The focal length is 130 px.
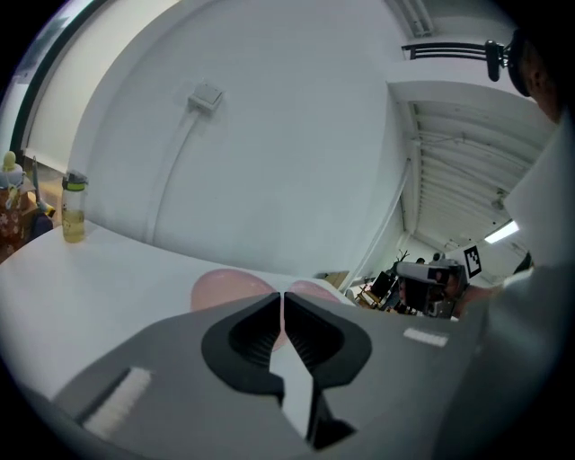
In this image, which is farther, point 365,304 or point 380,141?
point 365,304

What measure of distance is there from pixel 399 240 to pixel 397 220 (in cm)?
169.9

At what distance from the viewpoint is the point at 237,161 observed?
0.417 m

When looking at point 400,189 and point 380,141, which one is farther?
point 400,189

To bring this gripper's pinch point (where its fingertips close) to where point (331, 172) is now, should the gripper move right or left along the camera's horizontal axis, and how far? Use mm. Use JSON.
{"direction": "right", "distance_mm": 237}

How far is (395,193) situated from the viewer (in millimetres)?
1396

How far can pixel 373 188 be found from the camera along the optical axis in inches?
39.16

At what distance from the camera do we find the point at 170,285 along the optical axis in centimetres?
25.9

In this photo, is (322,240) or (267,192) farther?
(322,240)

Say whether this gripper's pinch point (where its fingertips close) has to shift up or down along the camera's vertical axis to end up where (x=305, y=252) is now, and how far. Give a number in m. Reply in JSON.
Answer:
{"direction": "down", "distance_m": 0.097}

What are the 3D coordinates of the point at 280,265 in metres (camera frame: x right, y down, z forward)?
(-0.027, 0.206, 0.732)

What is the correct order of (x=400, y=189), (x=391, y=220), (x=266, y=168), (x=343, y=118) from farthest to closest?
(x=391, y=220) > (x=400, y=189) > (x=343, y=118) > (x=266, y=168)

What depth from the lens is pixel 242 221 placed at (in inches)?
20.24

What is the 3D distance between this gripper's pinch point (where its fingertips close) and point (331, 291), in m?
0.667

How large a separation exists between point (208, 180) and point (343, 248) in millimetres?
1058

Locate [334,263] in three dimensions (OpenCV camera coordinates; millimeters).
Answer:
(417, 304, 1099)

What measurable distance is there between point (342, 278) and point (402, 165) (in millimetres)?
1560

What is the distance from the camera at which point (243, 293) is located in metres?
0.373

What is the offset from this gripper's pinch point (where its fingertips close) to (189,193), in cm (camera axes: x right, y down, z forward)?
(-31.6, -16.4, 26.4)

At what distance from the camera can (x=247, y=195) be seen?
19.11 inches

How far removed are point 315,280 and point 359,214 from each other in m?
0.667

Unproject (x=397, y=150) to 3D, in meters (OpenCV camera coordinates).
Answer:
(1.150, -0.801, 1.049)

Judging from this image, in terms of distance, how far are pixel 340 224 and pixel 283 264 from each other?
0.486 metres

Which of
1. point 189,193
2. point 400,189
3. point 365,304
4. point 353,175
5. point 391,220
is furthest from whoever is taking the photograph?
point 391,220

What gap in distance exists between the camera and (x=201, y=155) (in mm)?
351

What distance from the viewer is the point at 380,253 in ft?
8.502

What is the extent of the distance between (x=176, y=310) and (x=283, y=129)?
2.091ft
